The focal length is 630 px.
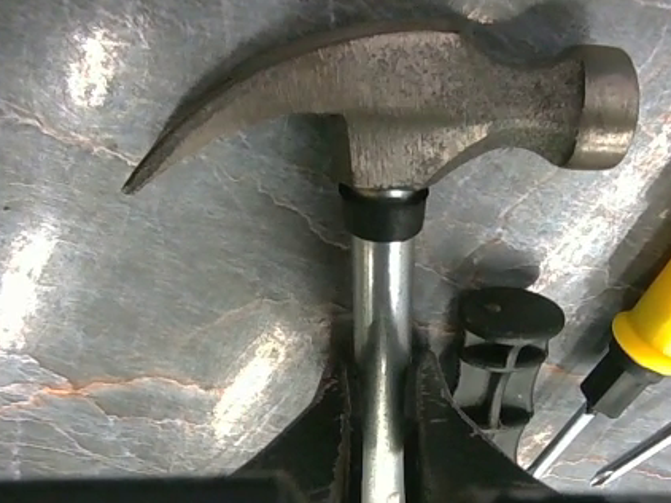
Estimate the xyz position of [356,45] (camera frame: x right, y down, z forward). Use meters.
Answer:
(0.003, -0.031, 0.096)

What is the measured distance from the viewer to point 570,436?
0.154m

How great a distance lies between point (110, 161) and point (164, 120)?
0.013 meters

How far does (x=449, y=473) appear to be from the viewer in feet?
0.251

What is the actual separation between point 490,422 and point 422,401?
41 mm

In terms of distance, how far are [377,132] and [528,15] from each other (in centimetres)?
3.4

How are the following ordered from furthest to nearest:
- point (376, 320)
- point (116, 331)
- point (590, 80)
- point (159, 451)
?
point (159, 451) → point (116, 331) → point (376, 320) → point (590, 80)

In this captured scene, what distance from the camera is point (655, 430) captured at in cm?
17.1

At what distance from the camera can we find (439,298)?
0.140m

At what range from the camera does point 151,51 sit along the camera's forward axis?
10.8 centimetres

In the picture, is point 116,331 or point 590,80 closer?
point 590,80

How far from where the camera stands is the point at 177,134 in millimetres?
111

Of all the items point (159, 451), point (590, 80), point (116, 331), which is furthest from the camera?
point (159, 451)

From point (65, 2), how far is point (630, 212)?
112 mm

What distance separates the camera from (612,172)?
0.123m

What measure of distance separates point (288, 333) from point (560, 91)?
3.14 inches

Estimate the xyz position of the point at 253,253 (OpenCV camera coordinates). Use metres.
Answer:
(-0.017, 0.001, 0.131)

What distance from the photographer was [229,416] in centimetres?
15.9

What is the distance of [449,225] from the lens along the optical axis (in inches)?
5.08

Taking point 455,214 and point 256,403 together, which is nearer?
point 455,214

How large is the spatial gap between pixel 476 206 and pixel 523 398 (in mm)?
49

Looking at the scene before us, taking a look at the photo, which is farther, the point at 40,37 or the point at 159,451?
the point at 159,451

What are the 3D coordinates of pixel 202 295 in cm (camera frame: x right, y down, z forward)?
(-2.8, 1.0, 13.7)
